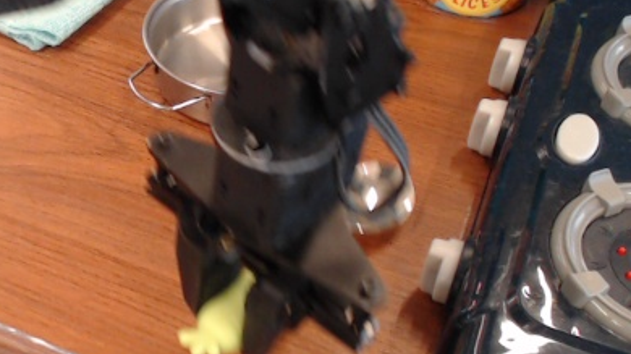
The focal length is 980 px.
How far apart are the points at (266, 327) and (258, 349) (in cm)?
1.9
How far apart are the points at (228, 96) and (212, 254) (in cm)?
8.3
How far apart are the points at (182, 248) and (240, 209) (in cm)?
4.3
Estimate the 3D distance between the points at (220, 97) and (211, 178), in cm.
4.5
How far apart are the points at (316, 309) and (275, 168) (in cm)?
6.8
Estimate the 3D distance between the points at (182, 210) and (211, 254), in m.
0.02
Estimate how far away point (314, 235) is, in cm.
33.0
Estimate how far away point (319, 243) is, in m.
0.33
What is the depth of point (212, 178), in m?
0.34
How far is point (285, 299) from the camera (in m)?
0.33
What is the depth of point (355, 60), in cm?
28.3
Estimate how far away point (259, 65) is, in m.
0.28
